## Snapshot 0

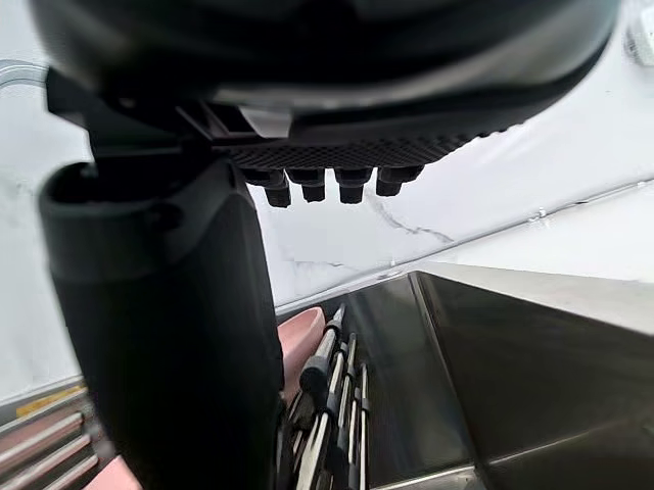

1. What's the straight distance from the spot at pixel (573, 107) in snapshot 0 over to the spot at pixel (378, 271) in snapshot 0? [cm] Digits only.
35.6
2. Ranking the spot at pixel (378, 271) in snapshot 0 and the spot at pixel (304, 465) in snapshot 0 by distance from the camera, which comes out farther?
spot at pixel (378, 271) in snapshot 0
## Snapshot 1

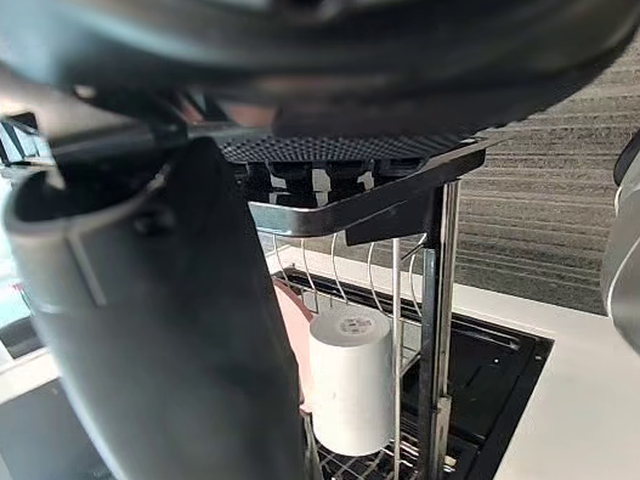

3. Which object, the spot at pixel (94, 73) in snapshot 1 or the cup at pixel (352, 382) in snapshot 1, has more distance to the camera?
cup at pixel (352, 382) in snapshot 1
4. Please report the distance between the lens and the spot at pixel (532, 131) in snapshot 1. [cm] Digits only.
65.8
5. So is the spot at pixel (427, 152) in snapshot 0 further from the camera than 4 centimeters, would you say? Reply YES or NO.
YES
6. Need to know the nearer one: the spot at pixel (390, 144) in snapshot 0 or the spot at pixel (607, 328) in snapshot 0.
spot at pixel (390, 144) in snapshot 0
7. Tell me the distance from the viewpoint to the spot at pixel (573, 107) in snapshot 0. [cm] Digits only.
43.0
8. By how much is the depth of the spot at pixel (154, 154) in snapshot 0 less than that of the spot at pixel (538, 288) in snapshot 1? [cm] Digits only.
67.1
